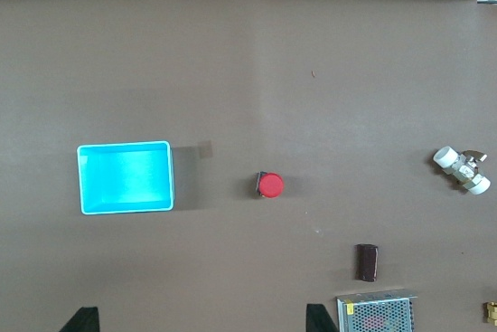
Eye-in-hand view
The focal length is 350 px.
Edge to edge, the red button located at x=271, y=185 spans 38 mm.
